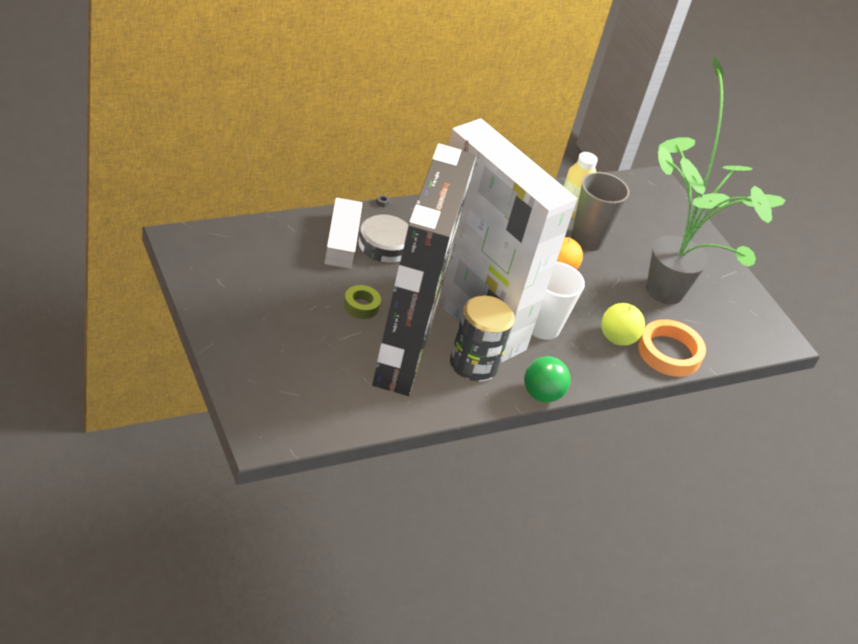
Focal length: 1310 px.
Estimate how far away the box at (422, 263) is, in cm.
185.0
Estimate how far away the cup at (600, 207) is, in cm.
212.9
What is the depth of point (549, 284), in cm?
201.3
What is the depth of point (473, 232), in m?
1.90
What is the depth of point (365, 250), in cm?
206.9
